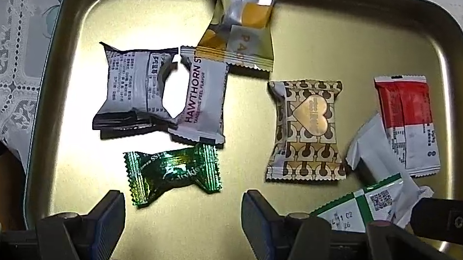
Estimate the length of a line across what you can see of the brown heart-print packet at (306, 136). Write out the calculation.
Actual size: about 7.0 cm
Opposite edges: (306, 79), (306, 183)
Size in pixels = 183 - 79 = 104 px
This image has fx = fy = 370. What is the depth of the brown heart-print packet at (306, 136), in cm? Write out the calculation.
Depth = focal length * actual size / size in pixels = 370 * 7.0 / 104 = 24.9 cm
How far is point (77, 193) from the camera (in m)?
0.229
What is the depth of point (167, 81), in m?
0.248
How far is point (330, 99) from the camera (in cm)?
24.1
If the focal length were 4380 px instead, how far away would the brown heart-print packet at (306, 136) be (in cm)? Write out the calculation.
Depth = focal length * actual size / size in pixels = 4380 * 7.0 / 104 = 294.8 cm
